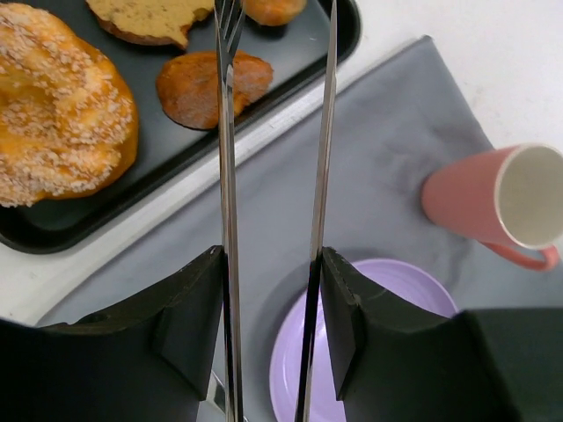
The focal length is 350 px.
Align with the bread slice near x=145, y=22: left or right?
In this image, the bread slice near x=145, y=22 sits on the gripper's left.
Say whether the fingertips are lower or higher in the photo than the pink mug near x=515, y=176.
The fingertips are lower in the photo.
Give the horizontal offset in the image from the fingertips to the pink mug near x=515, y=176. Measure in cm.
The left/right gap between the gripper fingers and the pink mug near x=515, y=176 measures 20.4 centimeters to the right.
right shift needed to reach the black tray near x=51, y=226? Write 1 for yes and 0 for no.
0
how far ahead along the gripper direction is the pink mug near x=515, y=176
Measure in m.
Along the gripper's pointing direction, the pink mug near x=515, y=176 lies ahead of the fingertips by 0.127 meters.
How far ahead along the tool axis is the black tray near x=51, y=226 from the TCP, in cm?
To be level with the black tray near x=51, y=226, the gripper must still advance 8.0 centimeters.
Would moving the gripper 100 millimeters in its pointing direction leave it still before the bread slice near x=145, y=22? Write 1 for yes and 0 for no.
1
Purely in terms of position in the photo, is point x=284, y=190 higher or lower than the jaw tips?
Point x=284, y=190 is higher in the photo.
